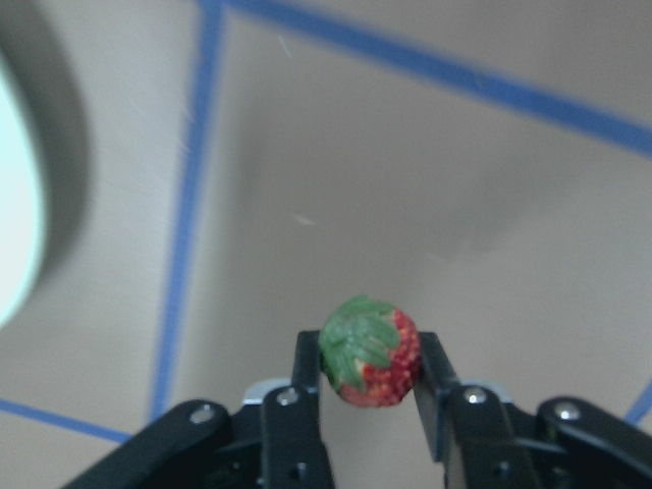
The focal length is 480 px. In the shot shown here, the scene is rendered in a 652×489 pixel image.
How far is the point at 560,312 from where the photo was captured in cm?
21.8

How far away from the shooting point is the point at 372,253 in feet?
0.69

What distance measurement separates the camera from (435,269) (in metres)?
0.21

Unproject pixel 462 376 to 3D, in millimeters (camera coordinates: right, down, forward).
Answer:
(64, 66, 237)

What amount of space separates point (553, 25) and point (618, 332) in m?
0.14

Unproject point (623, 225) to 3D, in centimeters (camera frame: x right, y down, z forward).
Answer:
(12.1, -0.7, 19.9)

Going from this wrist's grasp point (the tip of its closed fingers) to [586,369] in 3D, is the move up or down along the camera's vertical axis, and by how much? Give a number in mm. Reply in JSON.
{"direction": "down", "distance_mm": 23}

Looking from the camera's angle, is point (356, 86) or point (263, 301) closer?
point (356, 86)

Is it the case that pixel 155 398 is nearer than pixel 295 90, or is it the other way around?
pixel 295 90

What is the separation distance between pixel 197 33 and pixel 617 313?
21.5 cm

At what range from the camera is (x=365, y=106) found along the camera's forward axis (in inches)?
7.24

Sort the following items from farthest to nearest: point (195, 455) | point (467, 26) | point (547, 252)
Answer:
point (547, 252)
point (467, 26)
point (195, 455)

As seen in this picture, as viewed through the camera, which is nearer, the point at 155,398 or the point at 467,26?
the point at 467,26

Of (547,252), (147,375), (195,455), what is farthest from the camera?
(147,375)

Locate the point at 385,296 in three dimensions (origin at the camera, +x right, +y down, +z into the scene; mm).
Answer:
(24, 25, 220)

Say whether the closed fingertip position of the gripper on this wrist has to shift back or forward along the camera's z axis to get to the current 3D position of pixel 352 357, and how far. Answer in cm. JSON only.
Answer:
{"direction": "back", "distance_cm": 2.5}

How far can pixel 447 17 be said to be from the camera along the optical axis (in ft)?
0.55

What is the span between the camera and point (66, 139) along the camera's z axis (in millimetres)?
196

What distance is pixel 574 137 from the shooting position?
184 millimetres

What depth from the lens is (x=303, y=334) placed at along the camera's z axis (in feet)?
0.49

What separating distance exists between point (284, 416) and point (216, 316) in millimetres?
136

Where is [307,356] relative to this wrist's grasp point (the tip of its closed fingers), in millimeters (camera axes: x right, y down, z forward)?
(-19, -7, -24)

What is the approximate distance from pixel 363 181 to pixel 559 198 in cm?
8.1

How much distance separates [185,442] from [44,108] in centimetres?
16.0

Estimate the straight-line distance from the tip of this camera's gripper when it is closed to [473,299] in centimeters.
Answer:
8.0

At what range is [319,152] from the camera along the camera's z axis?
0.19m

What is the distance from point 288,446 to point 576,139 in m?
0.16
